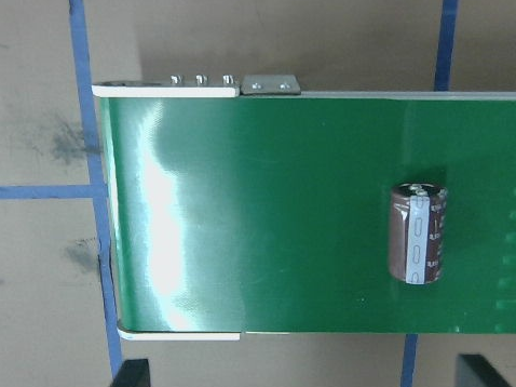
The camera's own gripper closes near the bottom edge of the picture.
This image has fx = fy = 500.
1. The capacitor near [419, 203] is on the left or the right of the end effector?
right
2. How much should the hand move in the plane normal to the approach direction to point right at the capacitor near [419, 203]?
right 3.0 inches, up 1.5 inches
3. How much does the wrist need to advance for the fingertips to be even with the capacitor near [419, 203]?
~4.7 inches
